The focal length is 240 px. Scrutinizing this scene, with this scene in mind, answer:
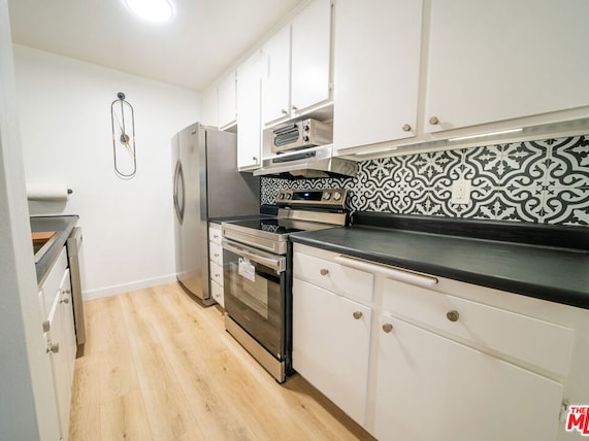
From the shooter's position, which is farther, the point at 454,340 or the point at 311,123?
the point at 311,123

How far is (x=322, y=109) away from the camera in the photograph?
1547mm

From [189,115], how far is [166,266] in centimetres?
190

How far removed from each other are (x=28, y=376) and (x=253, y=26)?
7.39 ft

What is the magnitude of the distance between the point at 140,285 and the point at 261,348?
197 cm

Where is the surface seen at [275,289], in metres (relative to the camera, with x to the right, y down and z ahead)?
(-0.11, 0.41, 1.39)

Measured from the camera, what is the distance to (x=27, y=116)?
2038mm

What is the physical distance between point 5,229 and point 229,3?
1.90 meters

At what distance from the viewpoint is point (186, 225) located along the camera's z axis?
2.51m

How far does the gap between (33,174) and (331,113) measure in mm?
2729

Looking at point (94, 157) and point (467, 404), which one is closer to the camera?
point (467, 404)

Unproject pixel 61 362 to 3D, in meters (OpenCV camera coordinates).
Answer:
(-0.98, 0.60, 0.95)

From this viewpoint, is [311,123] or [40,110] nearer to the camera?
[311,123]

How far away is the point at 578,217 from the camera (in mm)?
1001

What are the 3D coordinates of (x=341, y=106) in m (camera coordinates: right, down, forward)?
(0.27, -0.66, 1.37)

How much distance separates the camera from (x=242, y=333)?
1.73 metres

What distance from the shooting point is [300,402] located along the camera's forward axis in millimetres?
1315

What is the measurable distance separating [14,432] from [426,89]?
160 centimetres

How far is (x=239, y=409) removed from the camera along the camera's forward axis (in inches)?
49.5

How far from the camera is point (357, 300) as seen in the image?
41.6 inches

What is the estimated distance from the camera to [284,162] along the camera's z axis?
1.75 m

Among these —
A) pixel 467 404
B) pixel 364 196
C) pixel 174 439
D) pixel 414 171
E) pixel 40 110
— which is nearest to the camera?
pixel 467 404

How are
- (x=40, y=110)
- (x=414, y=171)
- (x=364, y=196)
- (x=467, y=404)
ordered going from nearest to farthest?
(x=467, y=404)
(x=414, y=171)
(x=364, y=196)
(x=40, y=110)
